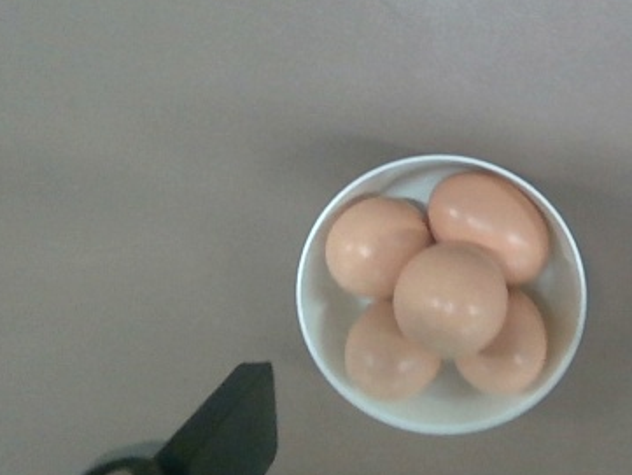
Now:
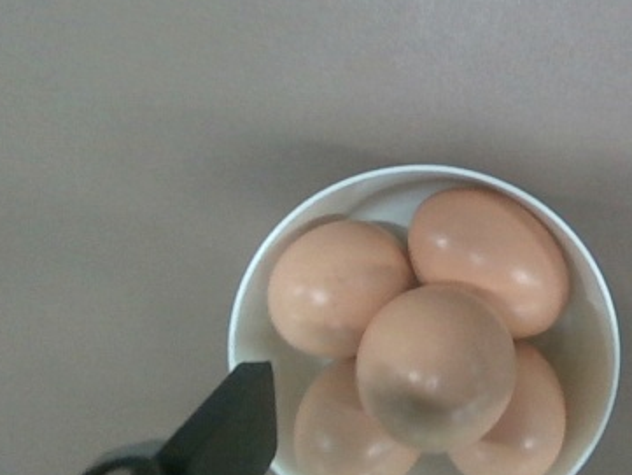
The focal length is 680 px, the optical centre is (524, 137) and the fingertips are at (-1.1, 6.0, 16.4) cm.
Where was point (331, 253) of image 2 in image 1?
[372, 220]
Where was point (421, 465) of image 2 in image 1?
[439, 376]
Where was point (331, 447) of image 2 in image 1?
[373, 363]
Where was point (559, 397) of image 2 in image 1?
[541, 328]
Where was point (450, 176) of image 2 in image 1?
[459, 163]
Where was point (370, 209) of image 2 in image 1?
[397, 188]
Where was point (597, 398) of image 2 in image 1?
[570, 330]
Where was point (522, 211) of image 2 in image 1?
[515, 191]
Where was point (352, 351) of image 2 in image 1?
[390, 291]
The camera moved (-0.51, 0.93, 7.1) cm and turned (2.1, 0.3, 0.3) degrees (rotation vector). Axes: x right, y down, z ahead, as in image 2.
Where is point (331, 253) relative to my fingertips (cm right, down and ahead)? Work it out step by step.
Same point in image 1: (372, 220)
Lens distortion: small
Without the rotation = (372, 220) rotated by (-2.1, -0.3, -0.3) degrees = (368, 246)
Disparity in x = 368 - 331 = 37 px
Pixels from centre = 368 - 524 = -156 px
Depth = (focal length * move right - pixels from centre * move ahead) / disparity = (680 * (-0.51) - (-156) * 7.1) / 37 = (-346.8 - (-1107.6)) / 37 = 760.8 / 37 = 20.6 cm
Right of the camera = (x - centre x) * depth / focal length = (331 - 524) * 20.6 / 680 = -5.8 cm
Down from the camera = (y - centre y) * depth / focal length = (253 - 137) * 20.6 / 680 = 3.5 cm
From the fingertips = (right, down, depth) - fingertips = (-5.8, 3.5, 20.6) - (-1.1, 6.0, 16.4) = (-4.7, -2.5, 4.2) cm
Would the fingertips close on that exact spot? no
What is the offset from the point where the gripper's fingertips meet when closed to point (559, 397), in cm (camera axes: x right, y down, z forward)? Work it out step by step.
Same point in image 1: (541, 328)
Lens distortion: small
Without the rotation = (541, 328) rotated by (-2.1, -0.3, -0.3) degrees = (539, 355)
Disparity in y = 355 - 397 = -42 px
Pixels from centre = 355 - 137 = 218 px
Depth = (focal length * move down - pixels from centre * move ahead) / disparity = (680 * 0.93 - 218 * 7.1) / (-42) = (632.4 - 1547.8) / (-42) = -915.4 / (-42) = 21.8 cm
Right of the camera = (x - centre x) * depth / focal length = (559 - 524) * 21.8 / 680 = 1.1 cm
Down from the camera = (y - centre y) * depth / focal length = (397 - 137) * 21.8 / 680 = 8.3 cm
From the fingertips = (right, down, depth) - fingertips = (1.1, 8.3, 21.8) - (-1.1, 6.0, 16.4) = (2.2, 2.3, 5.4) cm
Would the fingertips close on that exact spot? no
